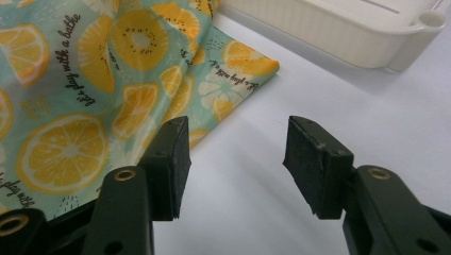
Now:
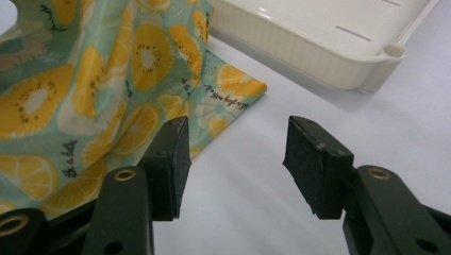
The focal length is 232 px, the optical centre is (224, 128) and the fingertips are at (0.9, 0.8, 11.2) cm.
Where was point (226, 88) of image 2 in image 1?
[233, 65]
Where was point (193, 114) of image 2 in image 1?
[195, 92]
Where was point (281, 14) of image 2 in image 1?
out of view
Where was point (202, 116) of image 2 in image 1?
[206, 95]
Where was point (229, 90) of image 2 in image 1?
[236, 67]
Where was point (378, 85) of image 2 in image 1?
[408, 62]
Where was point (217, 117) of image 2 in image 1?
[222, 97]
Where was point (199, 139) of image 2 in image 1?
[202, 121]
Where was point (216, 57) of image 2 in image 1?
[223, 33]
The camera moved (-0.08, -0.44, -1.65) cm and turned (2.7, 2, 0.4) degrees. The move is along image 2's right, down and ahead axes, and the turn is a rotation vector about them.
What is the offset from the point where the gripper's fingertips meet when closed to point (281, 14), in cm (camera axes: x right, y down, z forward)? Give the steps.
Same point in image 1: out of view, so can't triangulate
Depth ≈ 24.6 cm
Right of the camera = (x - centre x) * depth / focal length = (281 - 224) * 24.6 / 232 = 6.0 cm
Down from the camera = (y - centre y) * depth / focal length = (14 - 128) * 24.6 / 232 = -12.1 cm
Offset = (right, down, depth) - fingertips = (6.0, -12.1, 24.6) - (0.9, 0.8, 11.2) = (5.1, -12.9, 13.4) cm
If I closed now, would that point be between the fingertips? no
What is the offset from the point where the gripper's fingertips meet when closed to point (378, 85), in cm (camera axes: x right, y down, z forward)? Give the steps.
Same point in image 1: (408, 62)
Lens distortion: small
Corrected for the turn = (408, 62) rotated by (-2.7, -2, -0.4) degrees = (393, 74)
Parallax in x = 393 - 378 = 15 px
Pixels from centre = 393 - 224 = 169 px
Depth = (focal length * move right - pixels from centre * move ahead) / parallax = (232 * (-0.08) - 169 * (-1.65)) / 15 = (-18.56 - (-278.85)) / 15 = 260.29 / 15 = 17.4 cm
Right of the camera = (x - centre x) * depth / focal length = (378 - 224) * 17.4 / 232 = 11.5 cm
Down from the camera = (y - centre y) * depth / focal length = (85 - 128) * 17.4 / 232 = -3.2 cm
Offset = (right, down, depth) - fingertips = (11.5, -3.2, 17.4) - (0.9, 0.8, 11.2) = (10.6, -4.0, 6.2) cm
If I closed now, would that point be between the fingertips? no
